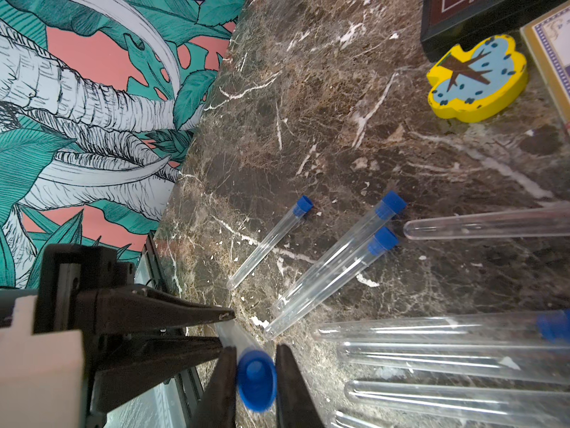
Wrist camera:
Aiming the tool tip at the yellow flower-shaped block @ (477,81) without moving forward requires 14.9 centimeters to the right and 9.4 centimeters up.
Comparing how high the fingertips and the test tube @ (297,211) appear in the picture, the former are lower.
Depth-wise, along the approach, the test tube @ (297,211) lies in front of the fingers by 17.6 centimeters.
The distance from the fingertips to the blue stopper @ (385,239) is 14.0 centimeters.
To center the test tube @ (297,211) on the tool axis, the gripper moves 4.7 centimeters to the right and 2.2 centimeters down.
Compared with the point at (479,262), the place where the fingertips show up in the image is lower.
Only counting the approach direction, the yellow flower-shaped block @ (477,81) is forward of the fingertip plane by 12.0 centimeters.
